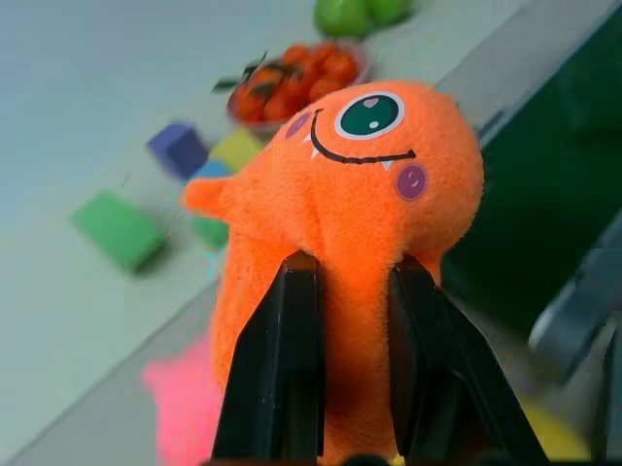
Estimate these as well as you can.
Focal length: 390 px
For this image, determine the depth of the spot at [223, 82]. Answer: 498 millimetres
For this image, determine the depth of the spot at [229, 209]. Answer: 113 millimetres
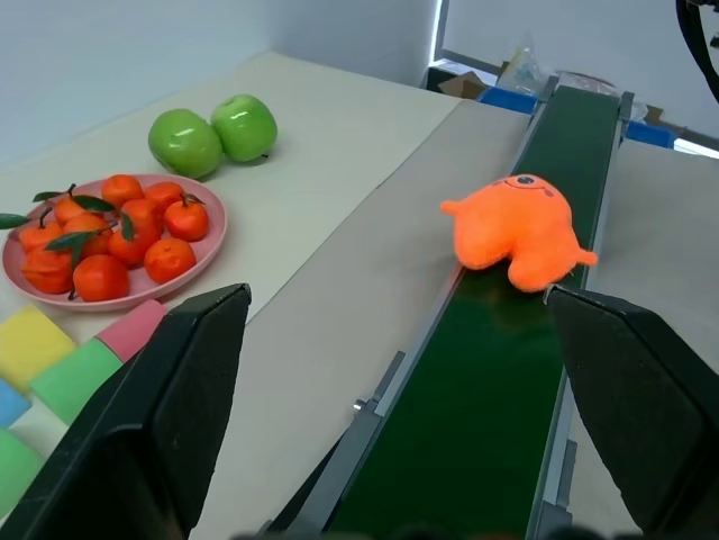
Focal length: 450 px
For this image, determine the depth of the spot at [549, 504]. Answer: 202 millimetres
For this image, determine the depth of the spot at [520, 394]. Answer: 241 millimetres
